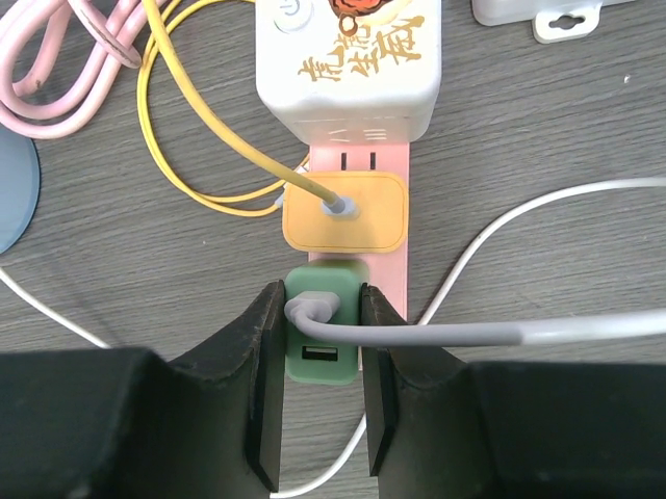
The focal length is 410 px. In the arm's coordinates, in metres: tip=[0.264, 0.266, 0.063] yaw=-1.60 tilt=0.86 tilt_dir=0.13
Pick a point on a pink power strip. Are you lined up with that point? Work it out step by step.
Pink power strip: pixel (378, 156)
Where the gripper would land if lowered straight down: (326, 298)
Error right in the picture ≈ 0.015 m
Error up in the picture ≈ 0.057 m
Picture right, in the arm's axes = (cos(yaw), sin(yaw)) = (cos(-1.60), sin(-1.60)) = (-0.029, -1.000)
Picture up, in the arm's axes = (-sin(yaw), cos(yaw)) = (1.000, -0.029)
Move = error right * picture right + error up * picture up = 0.015 * (-0.029, -1.000) + 0.057 * (1.000, -0.029) = (0.057, -0.017) m
New position = tip + move = (0.264, 0.266) + (0.057, -0.017) = (0.321, 0.249) m
Length of the move = sqrt(0.057^2 + (-0.017)^2) = 0.059 m
Lined up (within 0.02 m)? 0.059 >= 0.02, so no
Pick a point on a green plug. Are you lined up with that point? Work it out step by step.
Green plug: pixel (317, 363)
Where the gripper would land if lowered straight down: (326, 298)
Error right in the picture ≈ 0.000 m
Error up in the picture ≈ -0.021 m
Picture right, in the arm's axes = (cos(yaw), sin(yaw)) = (cos(-1.60), sin(-1.60)) = (-0.029, -1.000)
Picture up, in the arm's axes = (-sin(yaw), cos(yaw)) = (1.000, -0.029)
Move = error right * picture right + error up * picture up = 0.000 * (-0.029, -1.000) + (-0.021) * (1.000, -0.029) = (-0.021, 0.001) m
New position = tip + move = (0.264, 0.266) + (-0.021, 0.001) = (0.243, 0.267) m
Length of the move = sqrt((-0.021)^2 + 0.001^2) = 0.021 m
Lined up (within 0.02 m)? 0.021 >= 0.02, so no
